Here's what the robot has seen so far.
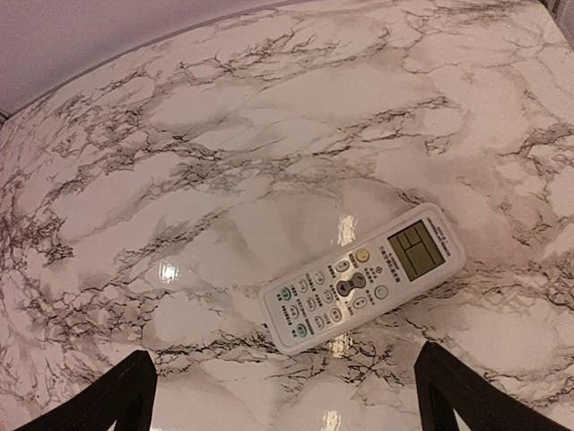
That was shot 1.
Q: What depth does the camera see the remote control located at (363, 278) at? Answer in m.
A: 0.178
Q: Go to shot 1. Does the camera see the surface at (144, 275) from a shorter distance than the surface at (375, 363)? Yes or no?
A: No
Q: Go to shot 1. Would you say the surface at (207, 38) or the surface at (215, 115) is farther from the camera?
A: surface at (207, 38)
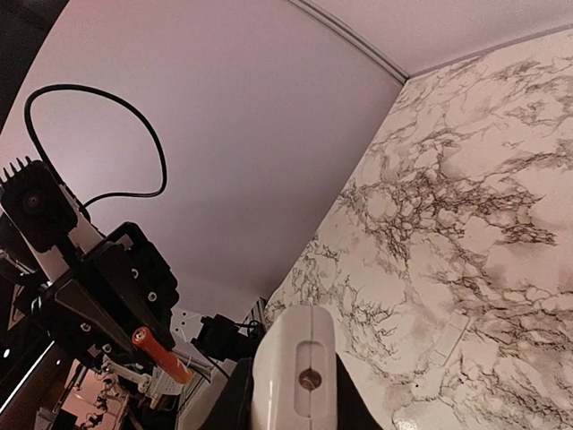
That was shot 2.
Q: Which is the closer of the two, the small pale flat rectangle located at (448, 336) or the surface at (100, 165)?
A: small pale flat rectangle located at (448, 336)
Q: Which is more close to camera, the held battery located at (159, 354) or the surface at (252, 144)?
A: held battery located at (159, 354)
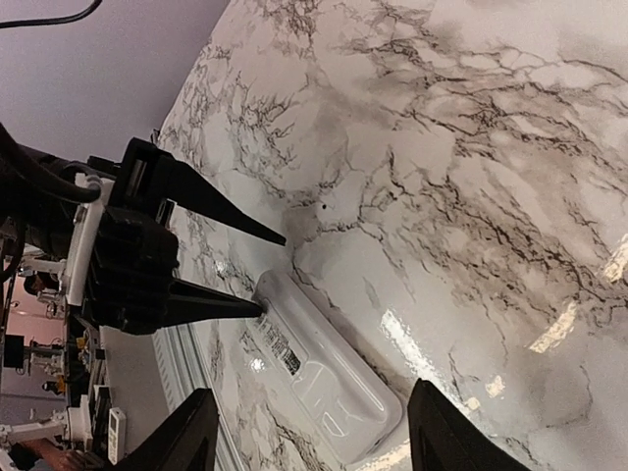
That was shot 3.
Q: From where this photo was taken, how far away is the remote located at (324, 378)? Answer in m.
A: 0.162
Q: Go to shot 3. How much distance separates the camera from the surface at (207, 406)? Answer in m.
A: 0.084
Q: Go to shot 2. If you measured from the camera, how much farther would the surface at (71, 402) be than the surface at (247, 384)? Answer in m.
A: 2.521
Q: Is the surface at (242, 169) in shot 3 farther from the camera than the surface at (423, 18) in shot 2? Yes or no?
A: No
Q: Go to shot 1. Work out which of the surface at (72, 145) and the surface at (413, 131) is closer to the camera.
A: surface at (413, 131)
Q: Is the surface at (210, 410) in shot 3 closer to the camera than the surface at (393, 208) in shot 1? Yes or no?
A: Yes
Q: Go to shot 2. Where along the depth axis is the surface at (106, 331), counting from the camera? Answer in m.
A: 0.133
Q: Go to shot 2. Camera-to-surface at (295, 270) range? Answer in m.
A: 0.723
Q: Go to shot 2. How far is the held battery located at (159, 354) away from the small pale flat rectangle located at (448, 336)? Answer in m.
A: 0.265
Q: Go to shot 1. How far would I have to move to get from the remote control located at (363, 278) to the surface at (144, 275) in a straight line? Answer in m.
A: 0.187
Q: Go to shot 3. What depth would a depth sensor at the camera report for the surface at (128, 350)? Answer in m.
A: 0.530
